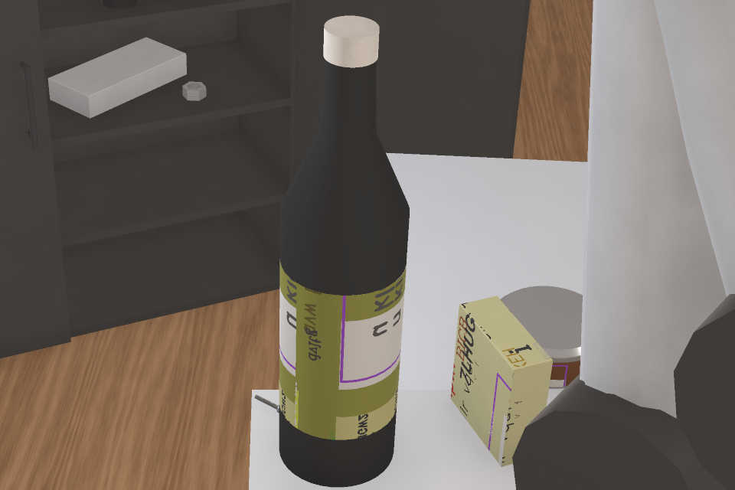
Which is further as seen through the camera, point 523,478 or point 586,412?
point 523,478

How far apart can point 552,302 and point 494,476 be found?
0.160m

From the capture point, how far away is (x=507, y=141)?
192.2 centimetres

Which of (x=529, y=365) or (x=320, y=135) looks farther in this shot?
(x=529, y=365)

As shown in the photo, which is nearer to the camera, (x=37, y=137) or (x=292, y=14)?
(x=37, y=137)

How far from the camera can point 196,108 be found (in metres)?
2.090

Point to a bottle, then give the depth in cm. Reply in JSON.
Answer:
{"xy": [342, 279], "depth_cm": 77.9}

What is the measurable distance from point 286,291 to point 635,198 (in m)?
0.295

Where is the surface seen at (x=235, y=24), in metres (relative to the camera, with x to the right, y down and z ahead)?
(-0.223, -0.372, 2.292)

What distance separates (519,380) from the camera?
851 millimetres

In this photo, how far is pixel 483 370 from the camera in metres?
0.885

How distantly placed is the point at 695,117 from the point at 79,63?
1.801 meters

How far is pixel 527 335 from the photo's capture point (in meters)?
0.873

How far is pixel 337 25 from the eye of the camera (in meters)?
0.735

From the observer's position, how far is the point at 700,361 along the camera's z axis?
0.528 metres

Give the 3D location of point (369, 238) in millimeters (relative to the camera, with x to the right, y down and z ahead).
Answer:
(1, -4, 768)

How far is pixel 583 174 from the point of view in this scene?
121.8 centimetres

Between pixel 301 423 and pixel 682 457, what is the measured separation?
0.310 m
